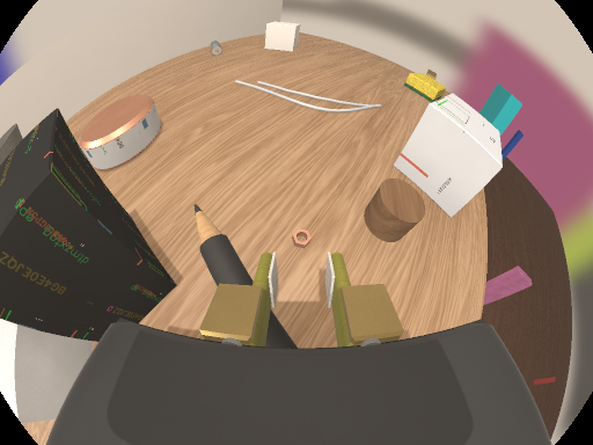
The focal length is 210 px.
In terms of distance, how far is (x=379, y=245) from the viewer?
5.22 inches

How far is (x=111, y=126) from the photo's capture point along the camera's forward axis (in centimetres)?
11.8

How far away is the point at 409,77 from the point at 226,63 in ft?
1.136

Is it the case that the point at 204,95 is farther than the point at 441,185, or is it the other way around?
the point at 204,95

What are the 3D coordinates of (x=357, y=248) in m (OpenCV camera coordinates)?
(0.038, 0.016, 0.129)

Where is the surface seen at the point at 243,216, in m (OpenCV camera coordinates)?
(-0.033, -0.004, 0.131)

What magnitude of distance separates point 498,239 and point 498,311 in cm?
77.5

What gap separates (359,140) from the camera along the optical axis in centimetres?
18.9

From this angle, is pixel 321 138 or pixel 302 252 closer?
pixel 302 252

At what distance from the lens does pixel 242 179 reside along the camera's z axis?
0.146 m

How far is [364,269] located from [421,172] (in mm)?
104

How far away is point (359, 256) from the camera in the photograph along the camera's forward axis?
12.7 centimetres

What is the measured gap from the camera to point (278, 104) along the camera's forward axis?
0.207m

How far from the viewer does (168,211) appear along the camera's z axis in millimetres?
125

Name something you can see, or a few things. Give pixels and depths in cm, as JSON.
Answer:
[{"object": "nut", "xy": [304, 234], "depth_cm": 12.7}, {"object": "block", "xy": [282, 36], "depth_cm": 31.5}, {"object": "sponge", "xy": [425, 87], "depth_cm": 30.0}, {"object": "cylinder", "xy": [394, 210], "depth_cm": 11.5}, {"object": "box", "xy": [81, 242], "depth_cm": 4.0}, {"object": "can", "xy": [121, 131], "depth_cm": 11.8}]

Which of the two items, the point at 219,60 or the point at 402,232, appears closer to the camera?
the point at 402,232

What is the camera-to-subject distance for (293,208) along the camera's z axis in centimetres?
13.9

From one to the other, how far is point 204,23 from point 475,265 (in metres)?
0.702
